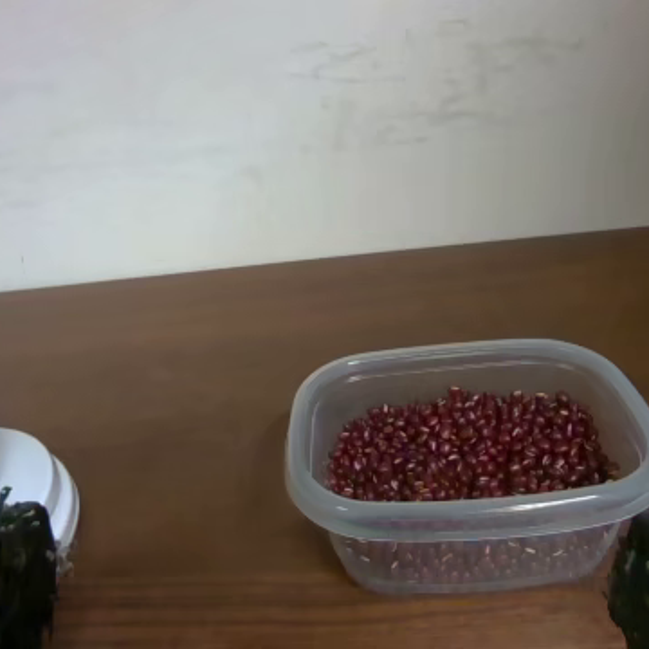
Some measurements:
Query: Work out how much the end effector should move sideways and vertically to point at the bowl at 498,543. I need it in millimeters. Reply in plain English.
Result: 64 mm to the right and 112 mm down should do it.
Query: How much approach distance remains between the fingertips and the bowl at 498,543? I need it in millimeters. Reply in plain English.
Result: About 110 mm.
